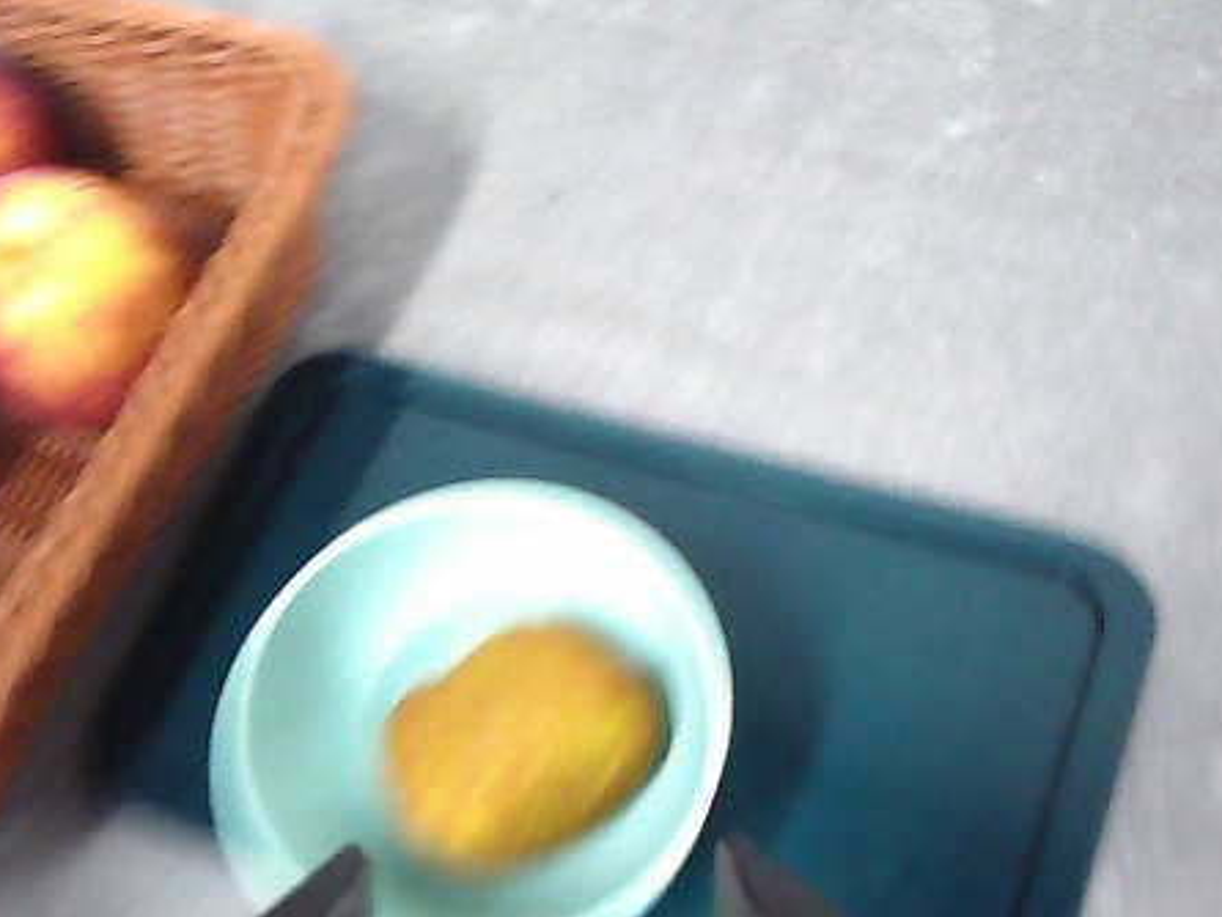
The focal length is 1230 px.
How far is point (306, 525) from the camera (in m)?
0.385
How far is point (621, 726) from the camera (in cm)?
29.9
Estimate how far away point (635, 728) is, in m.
0.300
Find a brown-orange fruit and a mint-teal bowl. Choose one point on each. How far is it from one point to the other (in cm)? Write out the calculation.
Brown-orange fruit: at (523, 748), depth ≈ 29.5 cm
Mint-teal bowl: at (295, 759), depth ≈ 31.0 cm
Gap in the image plane ≈ 5.7 cm
Depth gap = 31.0 - 29.5 = 1.5 cm
Straight-line distance = √(gap in the image plane² + depth gap²) = √(5.7² + 1.5²) = 5.9 cm
